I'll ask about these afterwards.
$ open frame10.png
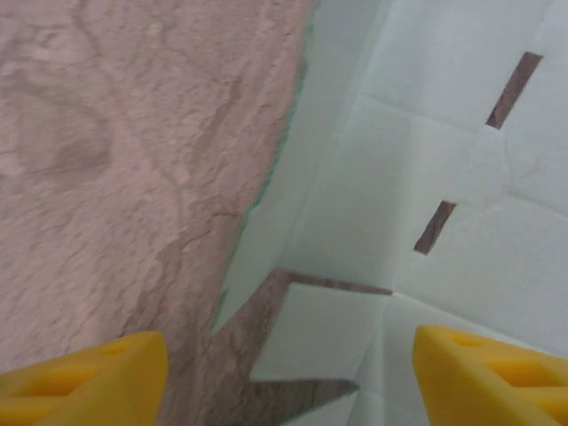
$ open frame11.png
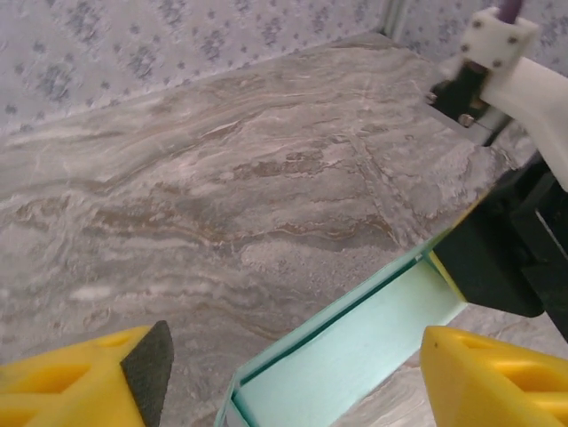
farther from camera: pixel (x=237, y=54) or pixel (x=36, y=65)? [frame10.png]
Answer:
pixel (x=237, y=54)
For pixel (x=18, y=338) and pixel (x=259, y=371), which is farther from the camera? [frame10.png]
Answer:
pixel (x=259, y=371)
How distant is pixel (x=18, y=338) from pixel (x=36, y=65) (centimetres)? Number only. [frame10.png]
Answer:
8.8
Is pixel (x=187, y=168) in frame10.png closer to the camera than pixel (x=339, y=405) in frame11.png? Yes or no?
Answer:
Yes
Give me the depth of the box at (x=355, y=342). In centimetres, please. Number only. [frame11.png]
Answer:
18.8
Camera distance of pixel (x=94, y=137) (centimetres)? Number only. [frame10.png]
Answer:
12.0
